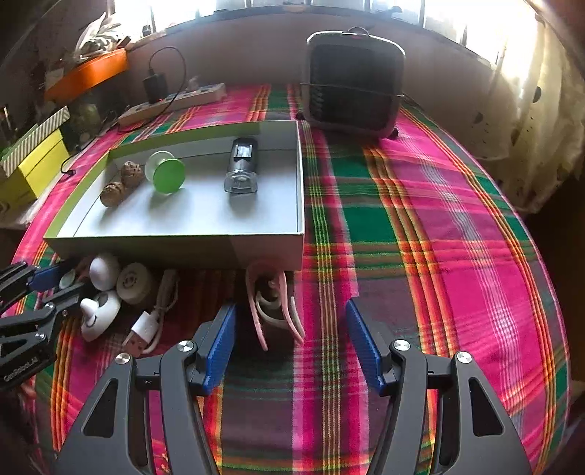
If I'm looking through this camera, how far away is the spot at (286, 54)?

0.386 metres.

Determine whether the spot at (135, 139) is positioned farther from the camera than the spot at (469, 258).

Yes.

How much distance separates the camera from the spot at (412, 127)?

0.292 metres.

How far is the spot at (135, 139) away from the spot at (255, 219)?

0.317 metres.

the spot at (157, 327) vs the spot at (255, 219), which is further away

The spot at (255, 219).

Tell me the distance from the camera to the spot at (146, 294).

0.114 metres.

